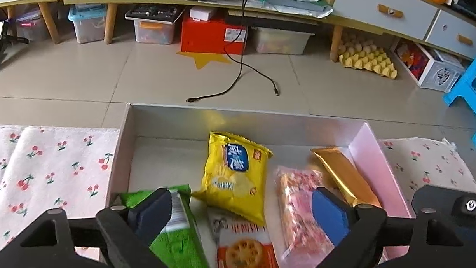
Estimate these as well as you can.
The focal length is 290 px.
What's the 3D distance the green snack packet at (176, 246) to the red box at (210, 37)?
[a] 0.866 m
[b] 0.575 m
[a] 0.866 m
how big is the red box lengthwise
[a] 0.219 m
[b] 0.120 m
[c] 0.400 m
[a] 0.219 m
